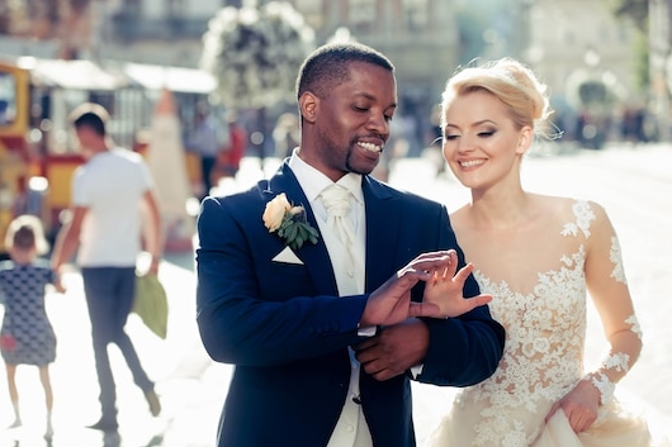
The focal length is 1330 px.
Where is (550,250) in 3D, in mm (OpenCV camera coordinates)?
(679, 84, 4192)

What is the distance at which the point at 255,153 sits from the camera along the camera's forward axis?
55.3 m

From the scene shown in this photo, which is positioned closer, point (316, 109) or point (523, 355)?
point (316, 109)

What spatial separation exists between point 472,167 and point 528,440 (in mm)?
857

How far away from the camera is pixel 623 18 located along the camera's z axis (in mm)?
69160

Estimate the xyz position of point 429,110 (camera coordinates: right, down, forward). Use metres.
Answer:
(4.47, -5.41, 63.73)

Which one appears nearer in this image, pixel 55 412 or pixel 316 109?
pixel 316 109

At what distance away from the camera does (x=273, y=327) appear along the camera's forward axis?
2.91 metres

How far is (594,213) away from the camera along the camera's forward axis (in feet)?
14.0

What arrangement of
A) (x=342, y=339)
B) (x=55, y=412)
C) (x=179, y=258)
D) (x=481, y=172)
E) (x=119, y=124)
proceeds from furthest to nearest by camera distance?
(x=119, y=124) > (x=179, y=258) > (x=55, y=412) > (x=481, y=172) > (x=342, y=339)

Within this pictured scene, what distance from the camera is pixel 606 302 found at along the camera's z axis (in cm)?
421

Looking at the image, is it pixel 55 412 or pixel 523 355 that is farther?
pixel 55 412

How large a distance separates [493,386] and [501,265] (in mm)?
382

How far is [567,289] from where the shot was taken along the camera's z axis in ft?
13.6

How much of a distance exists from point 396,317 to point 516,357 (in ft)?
4.59

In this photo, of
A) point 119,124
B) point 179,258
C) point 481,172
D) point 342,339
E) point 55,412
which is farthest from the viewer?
point 119,124

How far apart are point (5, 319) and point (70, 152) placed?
1232 cm

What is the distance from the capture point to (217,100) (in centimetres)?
3220

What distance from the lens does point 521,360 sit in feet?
13.7

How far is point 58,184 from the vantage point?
1952 centimetres

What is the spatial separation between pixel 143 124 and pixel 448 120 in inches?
936

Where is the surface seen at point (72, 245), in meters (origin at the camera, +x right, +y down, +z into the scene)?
(-1.54, 0.13, 7.81)

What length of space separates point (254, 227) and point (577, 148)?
5836 cm
